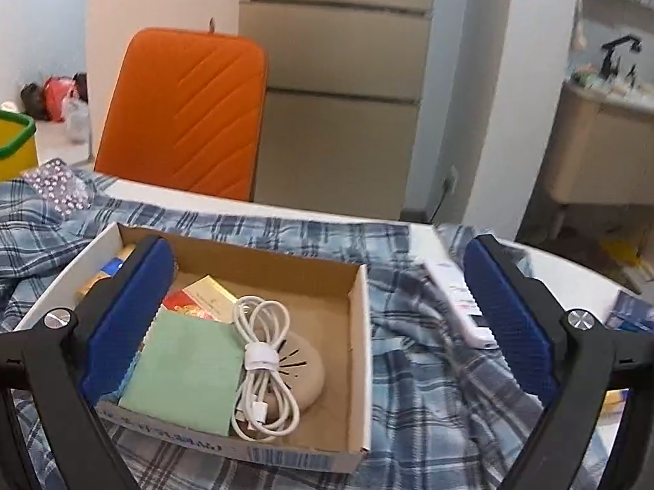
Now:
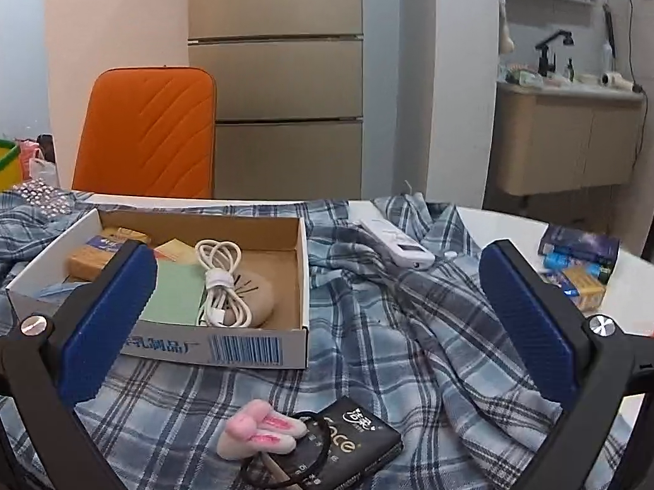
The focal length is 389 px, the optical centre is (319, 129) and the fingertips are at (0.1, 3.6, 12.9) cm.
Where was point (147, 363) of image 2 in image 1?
[170, 448]
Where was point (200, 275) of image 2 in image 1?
[238, 343]
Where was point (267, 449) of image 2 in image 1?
out of view
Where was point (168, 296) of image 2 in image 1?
[199, 371]
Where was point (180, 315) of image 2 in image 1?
[213, 405]
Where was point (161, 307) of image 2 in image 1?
[192, 389]
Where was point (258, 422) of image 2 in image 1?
out of view
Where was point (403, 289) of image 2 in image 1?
[471, 379]
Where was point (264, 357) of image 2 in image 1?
[310, 465]
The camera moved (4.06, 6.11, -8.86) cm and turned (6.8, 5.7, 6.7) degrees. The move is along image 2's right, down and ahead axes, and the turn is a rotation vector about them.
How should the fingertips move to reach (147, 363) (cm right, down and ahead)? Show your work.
In image 1: (170, 448)
Lens distortion: too large to triangulate
Estimated depth ≈ 22.5 cm
Right of the camera ≈ -12.5 cm
Down from the camera ≈ 17.1 cm
From the fingertips = (right, down, depth) − fingertips = (-12.5, 17.1, 22.5) − (0.1, 3.6, 12.9) = (-12.6, 13.5, 9.6) cm
If I closed now, would that point be between the fingertips? no
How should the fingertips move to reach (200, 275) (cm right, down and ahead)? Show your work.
In image 1: (238, 343)
Lens distortion: too large to triangulate
Estimated depth ≈ 30.2 cm
Right of the camera ≈ -10.1 cm
Down from the camera ≈ 12.3 cm
From the fingertips = (right, down, depth) − fingertips = (-10.1, 12.3, 30.2) − (0.1, 3.6, 12.9) = (-10.2, 8.7, 17.3) cm
If I closed now, would that point be between the fingertips? no
